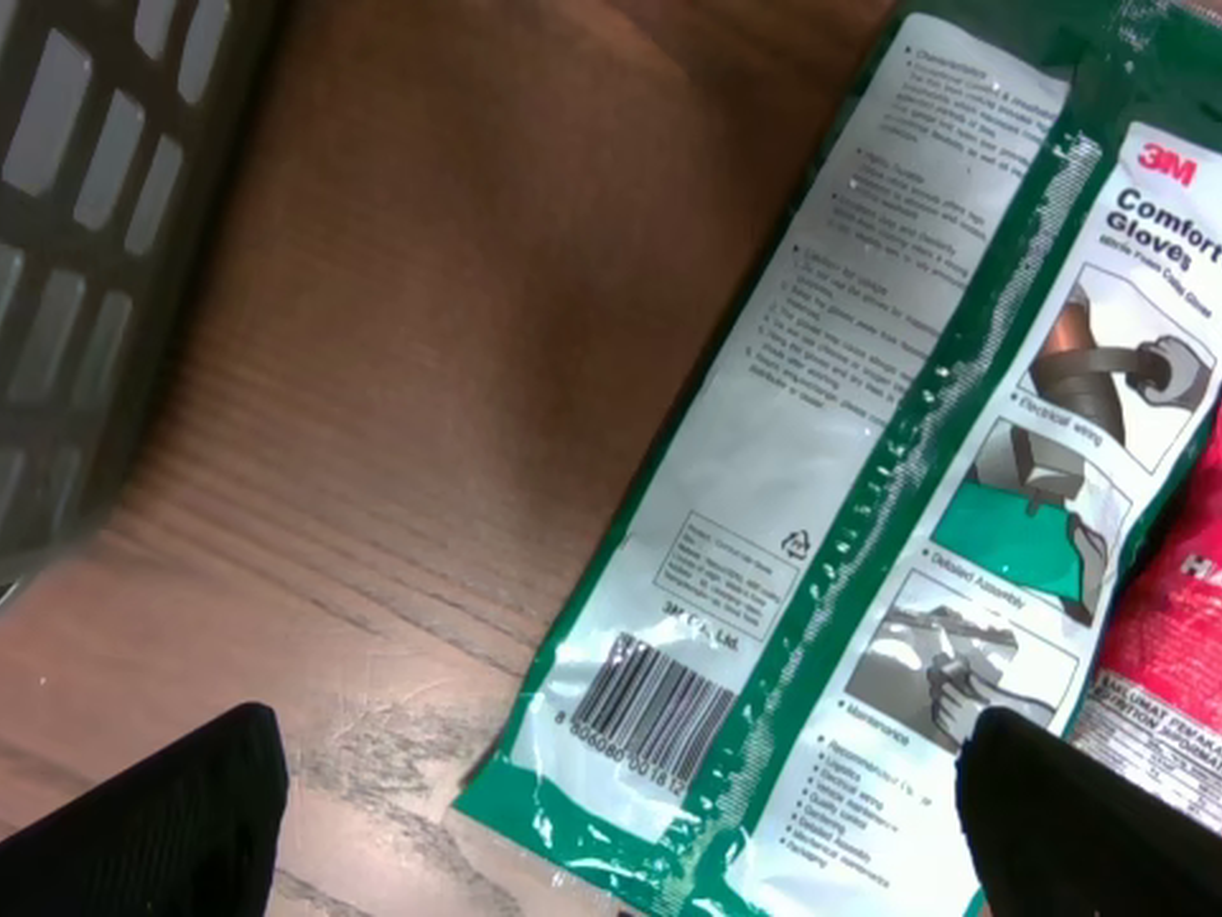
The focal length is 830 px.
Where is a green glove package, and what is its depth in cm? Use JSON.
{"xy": [1083, 177], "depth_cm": 22.2}
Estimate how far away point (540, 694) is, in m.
0.225
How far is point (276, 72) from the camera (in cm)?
23.2
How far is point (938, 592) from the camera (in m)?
0.221
